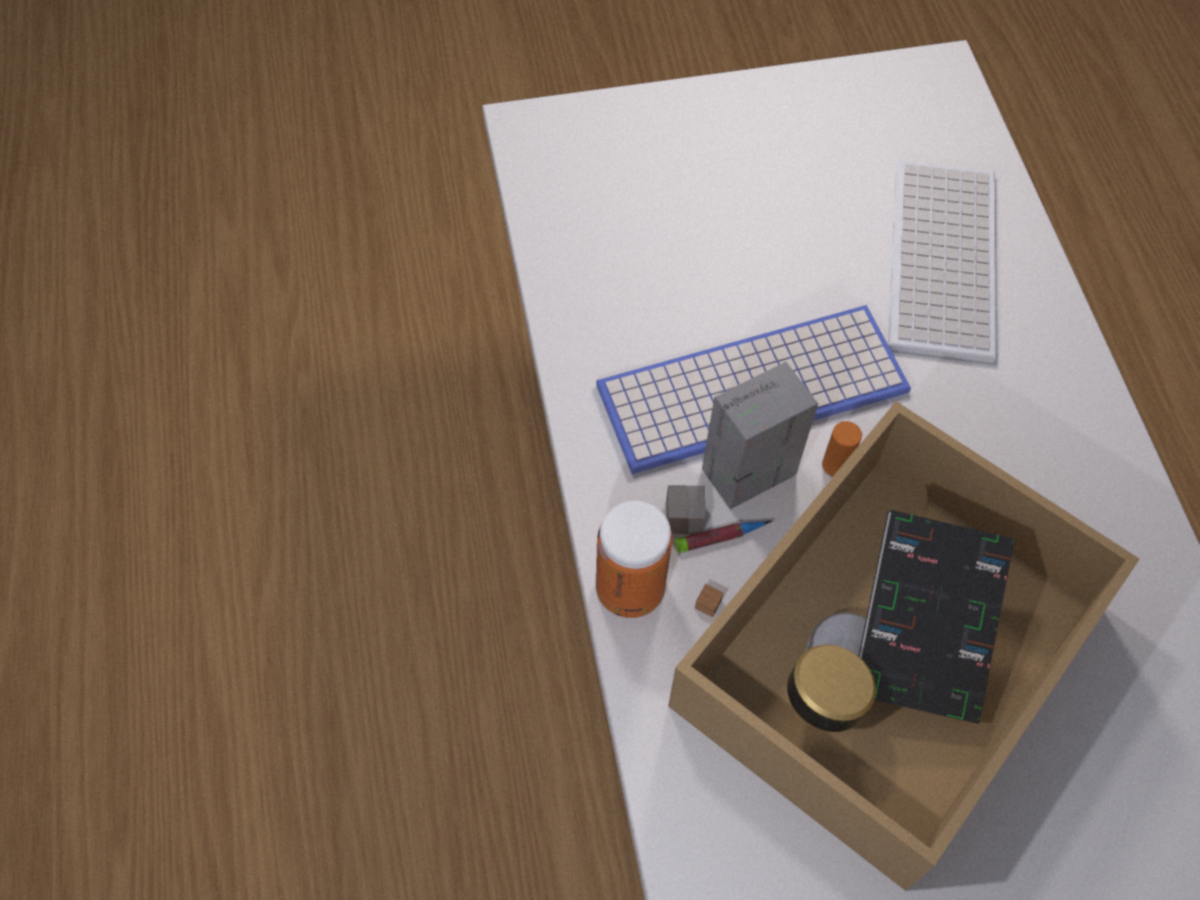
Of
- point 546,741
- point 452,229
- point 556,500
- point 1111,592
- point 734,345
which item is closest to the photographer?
point 1111,592

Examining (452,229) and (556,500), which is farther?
(452,229)

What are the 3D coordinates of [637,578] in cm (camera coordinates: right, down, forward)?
(3.8, 13.2, 134.8)

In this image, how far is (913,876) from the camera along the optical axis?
1265mm

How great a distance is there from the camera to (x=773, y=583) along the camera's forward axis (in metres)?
1.427

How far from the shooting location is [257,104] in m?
2.718

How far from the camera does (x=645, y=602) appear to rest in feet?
4.627

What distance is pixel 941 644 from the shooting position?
4.503 feet

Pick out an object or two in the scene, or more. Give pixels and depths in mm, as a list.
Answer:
- cylinder [841, 446]: 1476 mm
- jar [632, 559]: 1324 mm

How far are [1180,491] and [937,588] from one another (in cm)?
114.8

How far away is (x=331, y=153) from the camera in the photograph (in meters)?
2.657

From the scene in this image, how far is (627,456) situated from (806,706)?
1.240 ft

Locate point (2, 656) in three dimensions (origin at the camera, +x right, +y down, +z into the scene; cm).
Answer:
(-96.6, 33.4, 212.6)

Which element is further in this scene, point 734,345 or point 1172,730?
point 734,345

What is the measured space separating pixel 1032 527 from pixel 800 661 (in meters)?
0.314

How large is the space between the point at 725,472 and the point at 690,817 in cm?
37.7

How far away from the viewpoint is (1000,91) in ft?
9.093

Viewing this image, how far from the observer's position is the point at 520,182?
5.737ft
